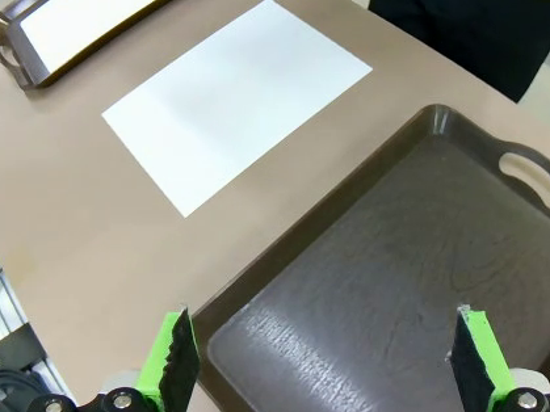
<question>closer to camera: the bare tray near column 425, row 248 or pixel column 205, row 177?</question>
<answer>the bare tray near column 425, row 248</answer>
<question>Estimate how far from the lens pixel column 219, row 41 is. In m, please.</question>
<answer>0.633m</answer>
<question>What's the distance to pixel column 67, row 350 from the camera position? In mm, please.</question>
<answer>468mm</answer>
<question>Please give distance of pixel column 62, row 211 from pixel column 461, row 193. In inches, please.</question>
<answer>18.3in</answer>
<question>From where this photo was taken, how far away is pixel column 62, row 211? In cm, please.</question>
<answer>54.6cm</answer>
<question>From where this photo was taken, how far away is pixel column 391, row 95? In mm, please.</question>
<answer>553mm</answer>
